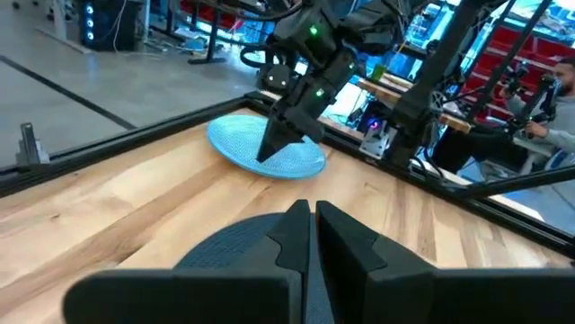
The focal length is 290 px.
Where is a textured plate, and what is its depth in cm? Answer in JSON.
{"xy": [236, 130], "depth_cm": 55.1}
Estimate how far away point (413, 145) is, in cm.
58.5
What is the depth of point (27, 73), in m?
2.189
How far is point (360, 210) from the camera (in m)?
0.459
